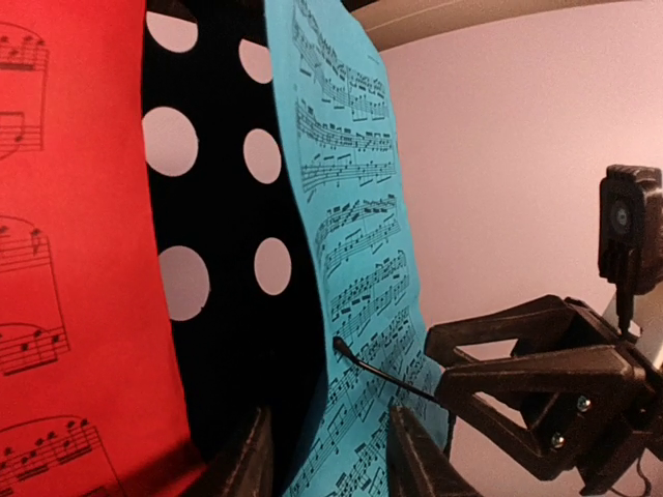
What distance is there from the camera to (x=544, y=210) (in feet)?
1.633

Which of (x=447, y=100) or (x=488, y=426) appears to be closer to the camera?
(x=488, y=426)

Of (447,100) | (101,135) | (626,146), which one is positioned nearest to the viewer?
(101,135)

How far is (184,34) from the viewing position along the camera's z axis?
0.332 ft

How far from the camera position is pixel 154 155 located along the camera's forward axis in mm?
92

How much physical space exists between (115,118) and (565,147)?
1.958ft

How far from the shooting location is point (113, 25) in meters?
0.075

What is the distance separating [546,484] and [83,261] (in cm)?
74.4

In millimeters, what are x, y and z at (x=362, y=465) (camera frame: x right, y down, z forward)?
(16, 107, 148)

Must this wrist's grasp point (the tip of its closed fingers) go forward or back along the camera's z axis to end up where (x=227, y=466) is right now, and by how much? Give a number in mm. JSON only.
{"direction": "back", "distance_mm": 32}

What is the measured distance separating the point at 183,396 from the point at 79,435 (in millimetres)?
35

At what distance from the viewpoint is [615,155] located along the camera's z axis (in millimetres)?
413

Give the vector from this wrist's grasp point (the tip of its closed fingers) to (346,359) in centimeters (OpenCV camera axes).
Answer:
(0.8, 0.2, 6.5)

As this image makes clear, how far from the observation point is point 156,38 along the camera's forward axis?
91mm

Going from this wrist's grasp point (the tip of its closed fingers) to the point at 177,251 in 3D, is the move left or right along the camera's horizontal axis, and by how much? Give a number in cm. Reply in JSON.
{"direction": "left", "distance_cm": 4.5}

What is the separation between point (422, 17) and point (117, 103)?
0.677 meters

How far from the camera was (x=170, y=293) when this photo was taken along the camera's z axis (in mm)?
94

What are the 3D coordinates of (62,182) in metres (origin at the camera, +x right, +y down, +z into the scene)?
(-0.063, -0.014, 0.066)

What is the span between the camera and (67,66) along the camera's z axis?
66 mm

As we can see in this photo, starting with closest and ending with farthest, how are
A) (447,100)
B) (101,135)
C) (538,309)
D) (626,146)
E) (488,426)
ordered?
1. (101,135)
2. (488,426)
3. (538,309)
4. (626,146)
5. (447,100)

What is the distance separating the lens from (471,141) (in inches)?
22.40

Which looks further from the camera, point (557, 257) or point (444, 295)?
point (444, 295)

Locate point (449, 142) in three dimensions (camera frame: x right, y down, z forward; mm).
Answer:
(219, -184, 598)

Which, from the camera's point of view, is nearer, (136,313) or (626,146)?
(136,313)

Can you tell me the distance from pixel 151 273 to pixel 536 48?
65.6 cm

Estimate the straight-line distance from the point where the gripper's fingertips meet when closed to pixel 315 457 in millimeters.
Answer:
52

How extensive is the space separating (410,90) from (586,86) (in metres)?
0.336
